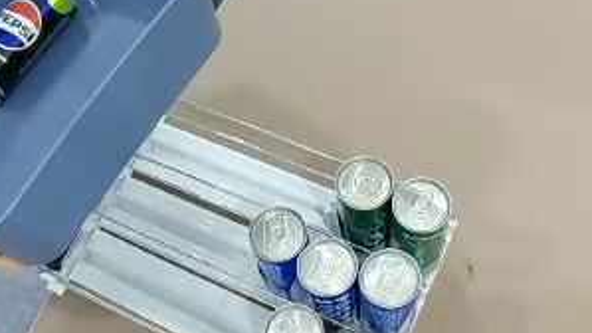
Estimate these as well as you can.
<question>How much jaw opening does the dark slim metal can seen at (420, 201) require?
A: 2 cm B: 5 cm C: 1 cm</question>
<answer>B</answer>
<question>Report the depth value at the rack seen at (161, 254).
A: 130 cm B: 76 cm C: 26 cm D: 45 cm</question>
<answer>B</answer>
